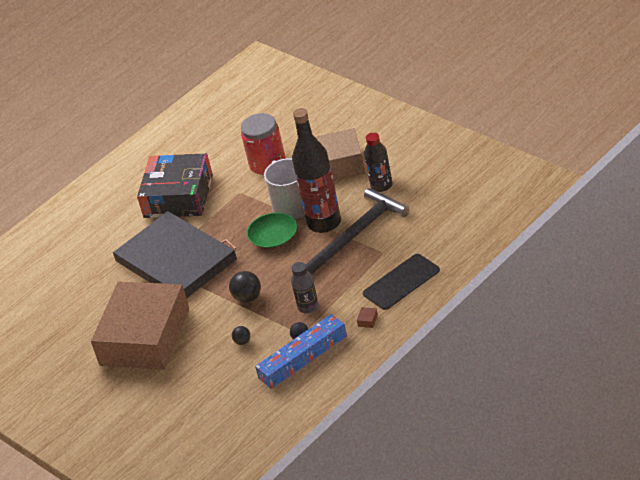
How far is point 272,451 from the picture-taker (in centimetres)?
346.9

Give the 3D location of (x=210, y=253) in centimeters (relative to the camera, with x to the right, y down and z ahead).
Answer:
(-23.4, 2.9, 388.2)

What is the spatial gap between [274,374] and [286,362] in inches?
1.35

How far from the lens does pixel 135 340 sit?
3655 millimetres

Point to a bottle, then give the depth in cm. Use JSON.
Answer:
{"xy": [314, 178], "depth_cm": 381.2}

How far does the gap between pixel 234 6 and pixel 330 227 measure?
247.1 cm

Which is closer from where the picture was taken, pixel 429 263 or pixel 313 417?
pixel 313 417

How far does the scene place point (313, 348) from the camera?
11.863 ft

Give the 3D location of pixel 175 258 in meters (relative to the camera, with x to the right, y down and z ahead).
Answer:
(-0.309, 0.040, 3.889)

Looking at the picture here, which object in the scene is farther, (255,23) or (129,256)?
(255,23)

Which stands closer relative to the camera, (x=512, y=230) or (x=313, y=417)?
(x=313, y=417)

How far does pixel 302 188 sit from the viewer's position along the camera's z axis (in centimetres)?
384.3

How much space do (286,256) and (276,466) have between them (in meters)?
0.82

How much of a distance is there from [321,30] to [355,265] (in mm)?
2346

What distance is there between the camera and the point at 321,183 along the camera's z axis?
12.553ft

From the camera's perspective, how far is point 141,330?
3674 millimetres

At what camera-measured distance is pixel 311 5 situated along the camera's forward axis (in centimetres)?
616.0

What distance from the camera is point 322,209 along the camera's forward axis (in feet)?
12.70
